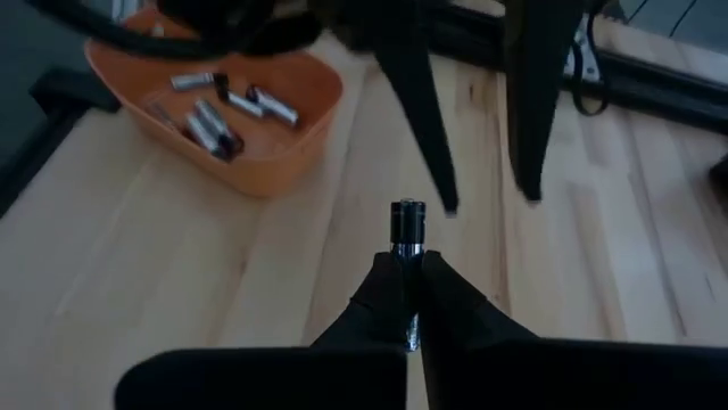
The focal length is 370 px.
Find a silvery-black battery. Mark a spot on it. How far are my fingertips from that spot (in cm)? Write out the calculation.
Where the fingertips would meet: pixel (403, 270), depth ≈ 10.9 cm
Silvery-black battery: pixel (256, 95), depth ≈ 29.8 cm
Ahead = object depth - fingertip depth = 29.8 - 10.9 = 18.9 cm
Right of the fingertips ≈ -9.9 cm
Down from the fingertips ≈ -10.8 cm
Distance = √(ahead² + right² + down²) = √(18.9² + (-9.9)² + (-10.8)²) = 23.9 cm
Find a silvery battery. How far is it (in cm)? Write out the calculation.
Location: (188, 81)
Edges: (172, 84), (213, 79)
Size in the image = √((213 - 172)² + (84 - 79)²) = 41 px
True size ≈ 3.1 cm
Distance = focal length × true size / size in the image = 370 × 3.1 / 41 = 28.0 cm
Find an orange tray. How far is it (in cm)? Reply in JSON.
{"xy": [256, 171], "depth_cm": 23.3}
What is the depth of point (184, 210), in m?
0.253
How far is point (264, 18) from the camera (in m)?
0.133
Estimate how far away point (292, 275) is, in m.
0.245
